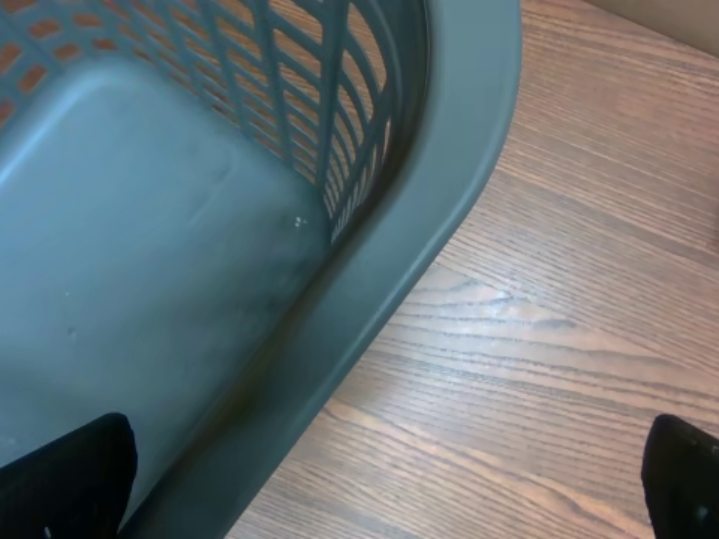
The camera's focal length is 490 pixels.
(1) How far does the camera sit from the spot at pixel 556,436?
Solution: 36.7 cm
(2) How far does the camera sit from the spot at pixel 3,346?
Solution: 35.8 cm
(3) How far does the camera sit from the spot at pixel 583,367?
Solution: 37.2 cm
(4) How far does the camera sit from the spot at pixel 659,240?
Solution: 38.3 cm
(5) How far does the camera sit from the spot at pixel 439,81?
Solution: 9.6 cm
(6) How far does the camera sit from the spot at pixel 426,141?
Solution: 9.5 cm
